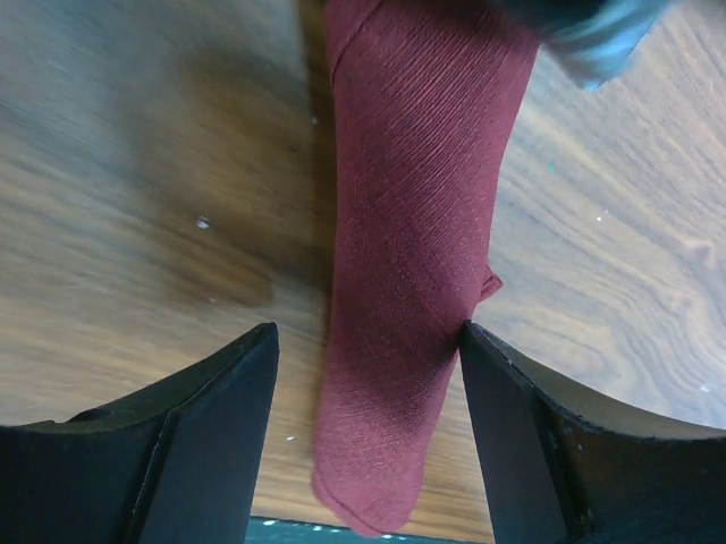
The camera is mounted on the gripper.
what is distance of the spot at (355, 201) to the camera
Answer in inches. The depth is 5 in.
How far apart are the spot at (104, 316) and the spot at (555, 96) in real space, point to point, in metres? 0.16 m or so.
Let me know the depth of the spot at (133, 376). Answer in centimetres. Its depth is about 17 cm.
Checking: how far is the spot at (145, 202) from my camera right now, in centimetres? Close to 13 cm.
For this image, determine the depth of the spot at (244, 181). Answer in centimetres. 13 cm or so.
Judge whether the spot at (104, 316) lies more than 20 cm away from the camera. No
